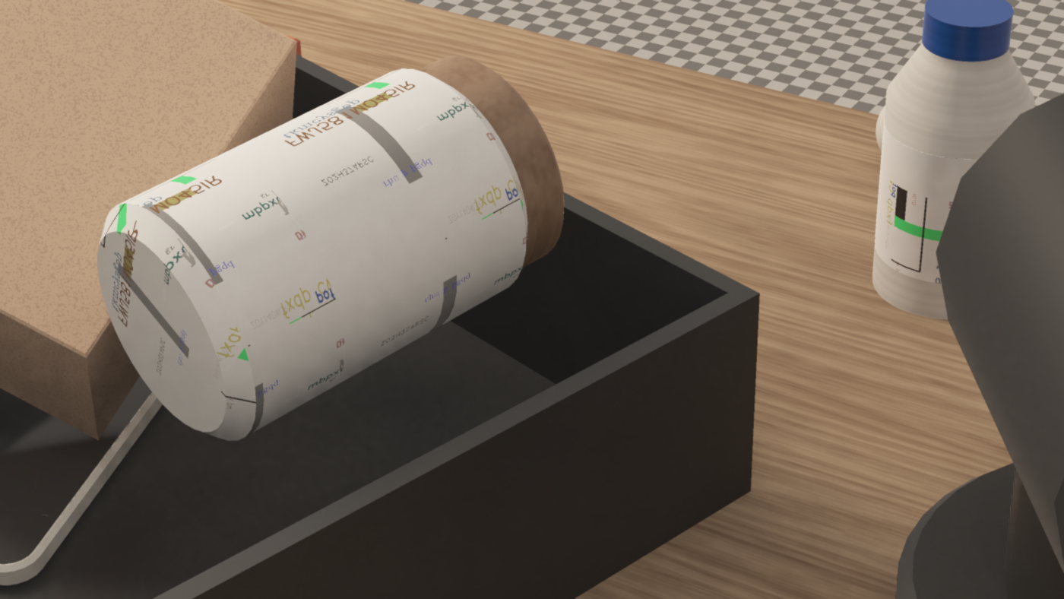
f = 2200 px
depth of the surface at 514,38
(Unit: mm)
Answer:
997 mm.
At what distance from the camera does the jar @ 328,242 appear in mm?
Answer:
618 mm.
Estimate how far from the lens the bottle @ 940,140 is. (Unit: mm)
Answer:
755 mm.
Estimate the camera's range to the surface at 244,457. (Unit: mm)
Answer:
721 mm.
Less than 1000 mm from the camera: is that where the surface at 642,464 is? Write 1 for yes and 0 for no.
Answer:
1
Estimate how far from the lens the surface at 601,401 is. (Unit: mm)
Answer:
634 mm.
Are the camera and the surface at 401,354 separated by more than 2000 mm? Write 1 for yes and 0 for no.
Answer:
0
